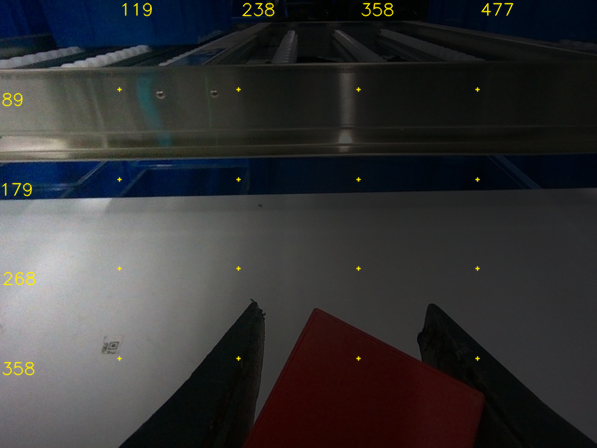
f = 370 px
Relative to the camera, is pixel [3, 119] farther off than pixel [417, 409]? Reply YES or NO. YES
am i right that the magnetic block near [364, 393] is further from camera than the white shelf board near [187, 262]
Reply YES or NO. NO
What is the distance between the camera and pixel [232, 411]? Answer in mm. 69 mm
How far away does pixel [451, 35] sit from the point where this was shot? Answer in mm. 813 mm
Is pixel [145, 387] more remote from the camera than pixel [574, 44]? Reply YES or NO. NO
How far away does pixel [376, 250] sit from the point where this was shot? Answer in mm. 429 mm
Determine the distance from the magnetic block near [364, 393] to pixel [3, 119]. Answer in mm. 506 mm
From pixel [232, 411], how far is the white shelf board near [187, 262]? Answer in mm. 366 mm
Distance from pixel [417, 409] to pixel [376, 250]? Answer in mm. 369 mm
